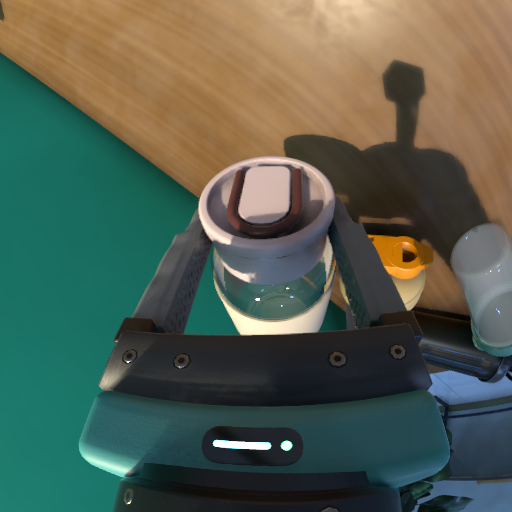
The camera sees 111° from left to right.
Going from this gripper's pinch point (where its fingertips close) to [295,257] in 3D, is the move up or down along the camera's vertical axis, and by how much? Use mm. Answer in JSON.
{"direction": "down", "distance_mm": 29}

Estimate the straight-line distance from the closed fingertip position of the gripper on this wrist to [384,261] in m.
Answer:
0.119

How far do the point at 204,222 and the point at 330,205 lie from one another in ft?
0.199

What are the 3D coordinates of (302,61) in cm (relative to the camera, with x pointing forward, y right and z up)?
(16.6, 3.7, 15.3)

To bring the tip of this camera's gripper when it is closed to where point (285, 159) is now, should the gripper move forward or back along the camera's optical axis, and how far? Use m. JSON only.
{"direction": "back", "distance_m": 0.019}

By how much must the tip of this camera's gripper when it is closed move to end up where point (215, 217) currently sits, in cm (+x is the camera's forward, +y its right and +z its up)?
(-3.4, -2.9, -0.9)

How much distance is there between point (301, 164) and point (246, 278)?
0.071 meters

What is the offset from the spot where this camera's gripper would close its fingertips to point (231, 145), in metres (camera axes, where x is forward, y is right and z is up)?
(0.087, -0.033, 0.084)

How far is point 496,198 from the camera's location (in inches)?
6.83

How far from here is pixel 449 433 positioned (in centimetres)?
59.0

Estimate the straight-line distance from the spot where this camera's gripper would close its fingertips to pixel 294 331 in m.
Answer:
0.084

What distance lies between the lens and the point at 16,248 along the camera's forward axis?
0.187 m

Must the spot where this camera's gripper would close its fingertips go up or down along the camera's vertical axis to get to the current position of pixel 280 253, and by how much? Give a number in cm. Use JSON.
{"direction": "down", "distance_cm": 2.7}

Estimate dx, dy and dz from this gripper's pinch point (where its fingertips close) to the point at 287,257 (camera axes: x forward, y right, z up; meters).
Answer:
(-0.044, 0.006, -0.029)

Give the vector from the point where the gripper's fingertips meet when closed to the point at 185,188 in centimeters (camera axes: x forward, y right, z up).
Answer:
(16.2, -10.0, 5.9)

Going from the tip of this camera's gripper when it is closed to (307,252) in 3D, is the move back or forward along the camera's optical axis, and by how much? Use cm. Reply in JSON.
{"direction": "back", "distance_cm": 4.0}

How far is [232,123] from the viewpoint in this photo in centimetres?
23.3

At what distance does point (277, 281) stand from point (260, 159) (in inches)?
2.83

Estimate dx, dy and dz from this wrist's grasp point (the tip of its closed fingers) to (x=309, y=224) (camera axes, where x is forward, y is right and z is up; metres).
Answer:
(-0.050, 0.015, -0.015)

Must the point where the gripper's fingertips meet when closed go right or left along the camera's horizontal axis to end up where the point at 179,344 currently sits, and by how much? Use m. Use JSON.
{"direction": "left", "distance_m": 0.028}
